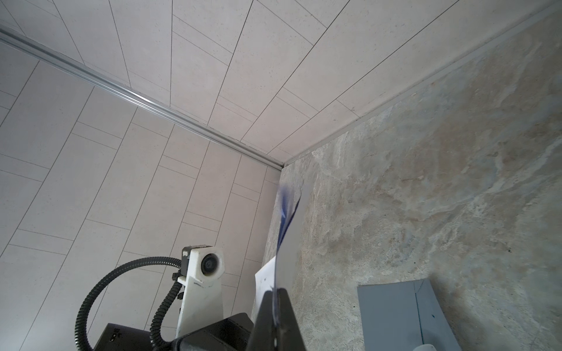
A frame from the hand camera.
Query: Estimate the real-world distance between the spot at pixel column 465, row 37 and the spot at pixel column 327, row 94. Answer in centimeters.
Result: Best guess: 24.2 cm.
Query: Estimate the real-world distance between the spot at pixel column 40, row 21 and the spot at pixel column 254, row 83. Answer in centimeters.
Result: Best guess: 55.3 cm.
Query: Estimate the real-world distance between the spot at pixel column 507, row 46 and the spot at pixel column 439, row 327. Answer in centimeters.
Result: Best guess: 36.7 cm.
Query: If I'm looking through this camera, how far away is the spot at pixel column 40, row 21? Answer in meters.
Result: 0.497 m or so.
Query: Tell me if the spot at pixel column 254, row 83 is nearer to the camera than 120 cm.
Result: Yep
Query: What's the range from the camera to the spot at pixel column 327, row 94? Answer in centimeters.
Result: 48.5 cm.
